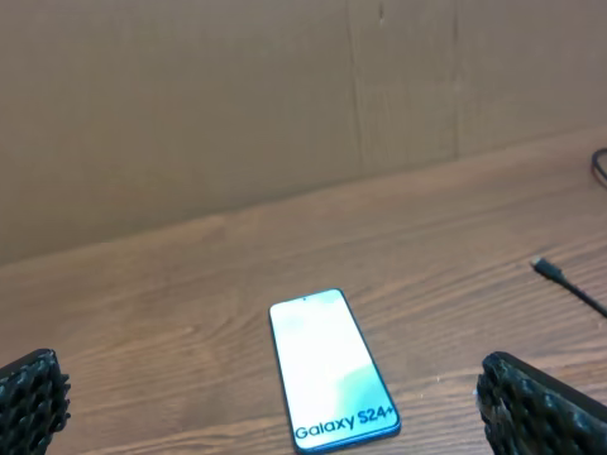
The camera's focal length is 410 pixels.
Lining up with the phone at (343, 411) — what's the left/right and up/down move for the gripper (m)? A rough figure will do. Return JSON. Positive means right and down. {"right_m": 0.06, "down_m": 0.18}
From this vantage point, how far off is the phone (m)? A rough figure will do. Return JSON. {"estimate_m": 0.30}
